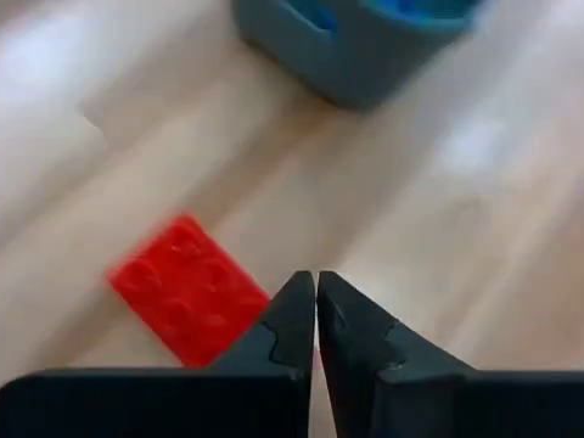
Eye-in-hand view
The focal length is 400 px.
1. Compute the depth of pixel <139, 263> in camera coordinates.
4.8 inches
2. What distance is pixel <156, 180> from the camera at?
5.9 inches
3. Tell me how far into the scene pixel <450, 66> sits, measured from the camera.
7.9 inches
4. Can you tell how much farther the camera is from pixel <579, 305> than from the small red studded brick near <187, 303>?
2.0 inches
